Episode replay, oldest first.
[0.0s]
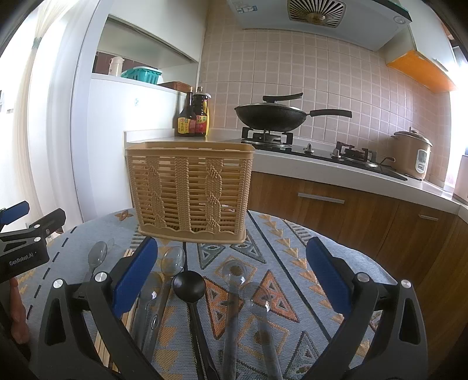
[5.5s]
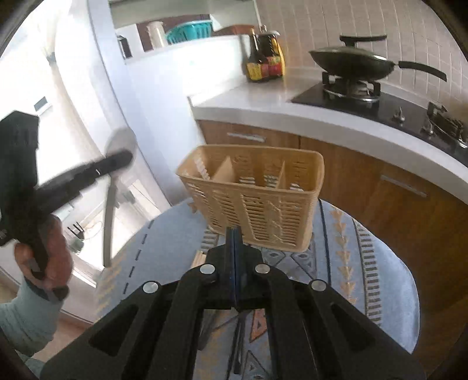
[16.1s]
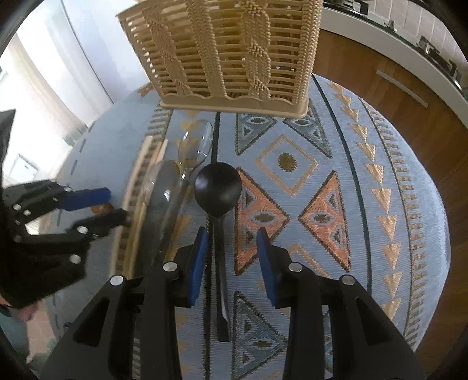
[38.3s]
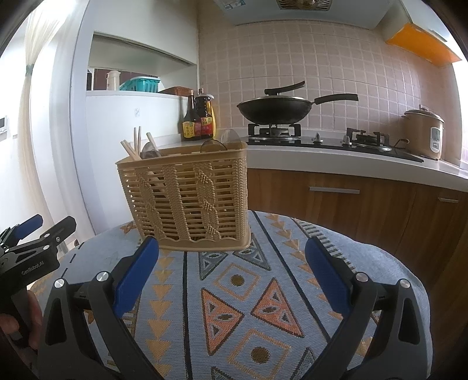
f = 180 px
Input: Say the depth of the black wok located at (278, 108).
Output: Its depth is about 58.2 centimetres.
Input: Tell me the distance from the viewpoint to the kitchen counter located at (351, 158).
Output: Depth: 37.4 centimetres.
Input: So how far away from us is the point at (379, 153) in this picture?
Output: Maybe 42.5 centimetres.
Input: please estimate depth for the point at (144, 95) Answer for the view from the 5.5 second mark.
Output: The camera is 45.6 centimetres from the point at (144, 95).
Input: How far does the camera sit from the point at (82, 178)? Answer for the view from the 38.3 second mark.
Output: Roughly 42.0 centimetres from the viewpoint.
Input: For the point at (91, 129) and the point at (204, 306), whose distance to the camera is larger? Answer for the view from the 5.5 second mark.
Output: The point at (91, 129) is deeper.
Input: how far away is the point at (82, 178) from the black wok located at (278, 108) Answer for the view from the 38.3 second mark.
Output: Just about 69.9 centimetres.
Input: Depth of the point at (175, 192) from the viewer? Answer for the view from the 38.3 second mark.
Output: That's 22.7 centimetres.
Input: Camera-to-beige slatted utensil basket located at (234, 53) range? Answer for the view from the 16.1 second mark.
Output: About 12.1 centimetres from the camera.
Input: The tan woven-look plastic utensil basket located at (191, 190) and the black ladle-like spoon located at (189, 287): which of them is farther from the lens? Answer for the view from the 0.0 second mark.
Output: The tan woven-look plastic utensil basket is deeper.
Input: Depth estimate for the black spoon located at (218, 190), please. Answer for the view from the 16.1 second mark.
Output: It's roughly 13.1 centimetres from the lens.
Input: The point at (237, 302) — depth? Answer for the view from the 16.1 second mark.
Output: Depth: 11.6 centimetres.
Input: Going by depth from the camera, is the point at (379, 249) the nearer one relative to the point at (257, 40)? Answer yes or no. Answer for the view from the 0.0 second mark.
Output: Yes.
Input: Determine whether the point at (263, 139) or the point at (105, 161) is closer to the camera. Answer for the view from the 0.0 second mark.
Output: Closer: the point at (105, 161)
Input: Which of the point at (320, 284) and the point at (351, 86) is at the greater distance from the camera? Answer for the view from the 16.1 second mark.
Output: That's the point at (351, 86).
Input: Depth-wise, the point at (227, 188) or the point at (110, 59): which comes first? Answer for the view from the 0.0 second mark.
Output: Looks like the point at (227, 188).
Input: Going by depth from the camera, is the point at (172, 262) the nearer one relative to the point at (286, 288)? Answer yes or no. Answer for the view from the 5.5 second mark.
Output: No.
